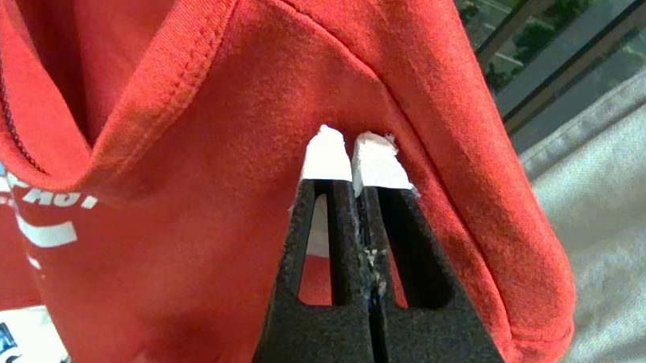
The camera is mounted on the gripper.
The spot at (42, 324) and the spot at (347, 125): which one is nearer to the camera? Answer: spot at (347, 125)
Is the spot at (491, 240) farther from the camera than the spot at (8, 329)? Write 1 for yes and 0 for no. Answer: 0
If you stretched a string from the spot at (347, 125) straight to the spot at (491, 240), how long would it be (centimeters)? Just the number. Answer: 4.7
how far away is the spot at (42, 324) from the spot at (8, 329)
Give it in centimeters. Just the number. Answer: 5.2
